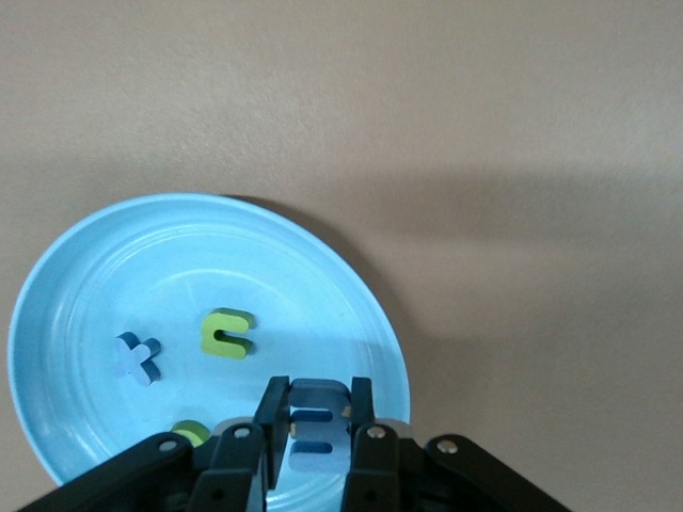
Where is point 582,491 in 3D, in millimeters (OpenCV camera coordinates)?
(127, 124, 220)

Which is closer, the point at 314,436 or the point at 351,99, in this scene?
the point at 314,436

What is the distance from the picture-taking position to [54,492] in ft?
0.303

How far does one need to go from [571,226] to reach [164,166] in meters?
0.197

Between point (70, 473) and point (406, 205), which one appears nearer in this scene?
point (406, 205)

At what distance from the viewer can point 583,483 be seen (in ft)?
0.720

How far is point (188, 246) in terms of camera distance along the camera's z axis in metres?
0.204

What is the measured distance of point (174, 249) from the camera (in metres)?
0.205

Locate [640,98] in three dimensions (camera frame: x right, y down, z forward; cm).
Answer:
(12.8, -7.0, 17.7)

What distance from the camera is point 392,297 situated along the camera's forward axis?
20.7 cm

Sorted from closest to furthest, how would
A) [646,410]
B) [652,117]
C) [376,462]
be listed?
[376,462] → [652,117] → [646,410]

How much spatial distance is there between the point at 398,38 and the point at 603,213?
12.2 cm

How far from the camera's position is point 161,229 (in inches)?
7.90

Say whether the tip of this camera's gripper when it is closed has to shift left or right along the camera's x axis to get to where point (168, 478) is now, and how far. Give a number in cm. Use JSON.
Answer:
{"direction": "left", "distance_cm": 3.4}

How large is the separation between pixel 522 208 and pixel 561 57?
66 mm

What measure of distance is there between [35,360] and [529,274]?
0.253 metres

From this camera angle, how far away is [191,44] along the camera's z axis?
18.9 cm

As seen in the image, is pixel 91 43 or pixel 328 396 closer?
pixel 328 396

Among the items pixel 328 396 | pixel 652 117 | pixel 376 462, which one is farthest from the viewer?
pixel 652 117

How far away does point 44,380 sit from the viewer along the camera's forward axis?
0.710 ft

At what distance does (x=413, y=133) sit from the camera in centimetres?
18.9

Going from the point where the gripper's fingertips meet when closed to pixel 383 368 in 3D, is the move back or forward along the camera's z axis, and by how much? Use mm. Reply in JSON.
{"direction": "forward", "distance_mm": 33}

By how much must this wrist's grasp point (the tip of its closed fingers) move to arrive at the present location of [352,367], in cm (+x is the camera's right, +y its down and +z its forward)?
(1.4, -0.8, 4.5)

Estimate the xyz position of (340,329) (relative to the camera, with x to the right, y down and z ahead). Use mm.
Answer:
(-2, 34, 206)

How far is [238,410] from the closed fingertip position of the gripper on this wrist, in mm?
78

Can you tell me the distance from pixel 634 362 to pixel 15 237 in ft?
1.068

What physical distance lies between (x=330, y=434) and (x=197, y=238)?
4.43 inches
